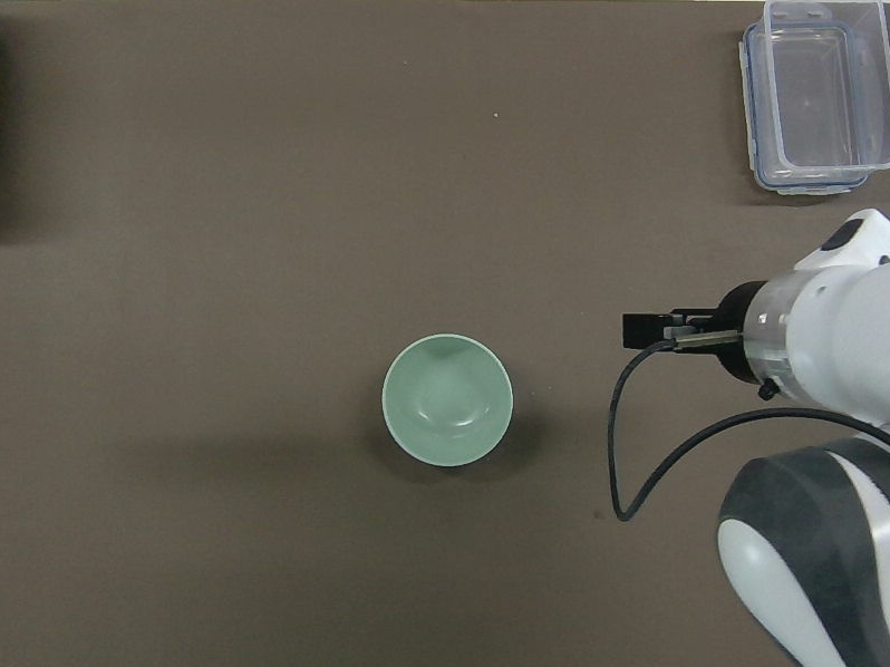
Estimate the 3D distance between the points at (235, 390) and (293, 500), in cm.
13.7
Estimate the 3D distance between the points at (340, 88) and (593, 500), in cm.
54.9
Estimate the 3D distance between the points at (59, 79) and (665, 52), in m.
0.71
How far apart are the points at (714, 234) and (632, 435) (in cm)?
24.8
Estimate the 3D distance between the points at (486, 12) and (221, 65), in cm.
31.6
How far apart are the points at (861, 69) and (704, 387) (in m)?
0.41
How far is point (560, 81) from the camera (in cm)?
88.8
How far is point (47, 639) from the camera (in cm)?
81.3
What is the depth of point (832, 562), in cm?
34.5
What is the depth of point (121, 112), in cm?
88.3
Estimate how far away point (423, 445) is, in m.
0.80
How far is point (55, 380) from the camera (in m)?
0.85
